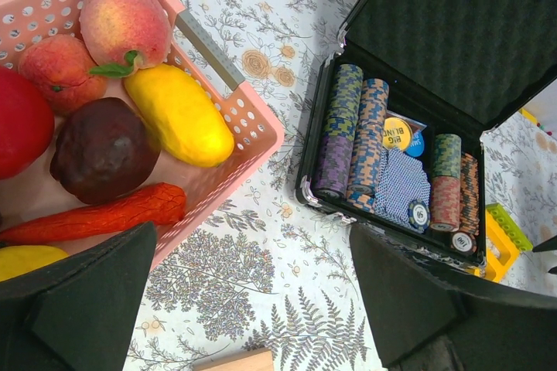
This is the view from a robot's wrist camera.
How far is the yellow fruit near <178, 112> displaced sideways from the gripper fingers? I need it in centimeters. Left 6.7 cm
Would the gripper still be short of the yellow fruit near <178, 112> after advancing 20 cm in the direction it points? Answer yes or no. No
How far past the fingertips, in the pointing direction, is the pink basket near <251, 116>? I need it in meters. 0.168 m
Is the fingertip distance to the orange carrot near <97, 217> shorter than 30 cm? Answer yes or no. Yes
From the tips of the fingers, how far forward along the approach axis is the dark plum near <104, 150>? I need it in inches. 3.8 in
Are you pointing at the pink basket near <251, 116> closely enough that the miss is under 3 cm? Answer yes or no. No
